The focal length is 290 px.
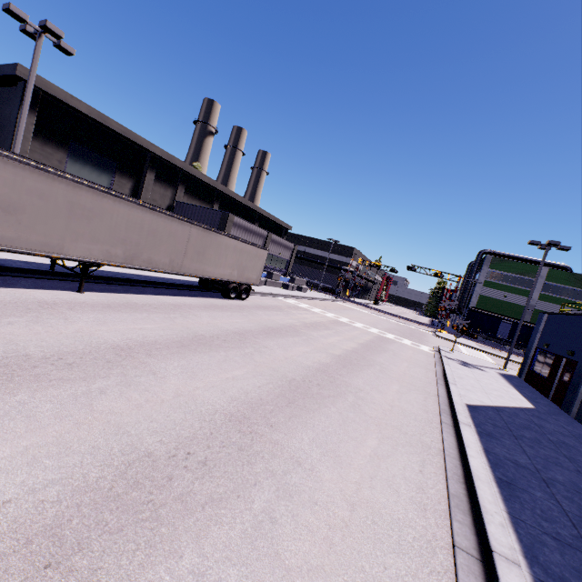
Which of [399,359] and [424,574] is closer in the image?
[424,574]

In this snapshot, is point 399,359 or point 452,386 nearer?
point 452,386

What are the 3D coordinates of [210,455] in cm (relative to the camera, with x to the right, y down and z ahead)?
(-126, 257, 455)

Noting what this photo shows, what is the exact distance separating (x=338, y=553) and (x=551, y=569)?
300cm

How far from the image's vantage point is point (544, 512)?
17.0 ft

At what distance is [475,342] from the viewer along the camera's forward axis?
45219mm

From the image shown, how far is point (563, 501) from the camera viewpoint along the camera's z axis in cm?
575

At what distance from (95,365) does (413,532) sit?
258 inches

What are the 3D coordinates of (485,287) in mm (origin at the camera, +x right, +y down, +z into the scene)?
(34360, -563, 51500)

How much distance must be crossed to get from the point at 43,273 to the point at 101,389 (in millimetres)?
9293

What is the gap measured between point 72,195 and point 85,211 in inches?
25.8

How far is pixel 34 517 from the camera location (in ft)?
9.67

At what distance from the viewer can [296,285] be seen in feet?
131

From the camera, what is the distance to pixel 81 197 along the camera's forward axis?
9.98 metres

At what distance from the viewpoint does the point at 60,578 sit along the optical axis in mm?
2533

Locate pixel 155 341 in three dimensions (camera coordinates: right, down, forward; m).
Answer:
(-3.95, 1.47, 8.45)

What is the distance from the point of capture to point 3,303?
798 cm

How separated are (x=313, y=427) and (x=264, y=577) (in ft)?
10.9

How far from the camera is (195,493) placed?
379 cm

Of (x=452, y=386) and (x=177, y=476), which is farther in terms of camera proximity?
(x=452, y=386)

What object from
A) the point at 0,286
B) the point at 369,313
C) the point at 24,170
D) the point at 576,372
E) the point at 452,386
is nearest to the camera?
the point at 24,170

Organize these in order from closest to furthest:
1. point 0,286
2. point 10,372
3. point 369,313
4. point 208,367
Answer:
point 10,372 < point 208,367 < point 0,286 < point 369,313

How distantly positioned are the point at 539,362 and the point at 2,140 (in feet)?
136
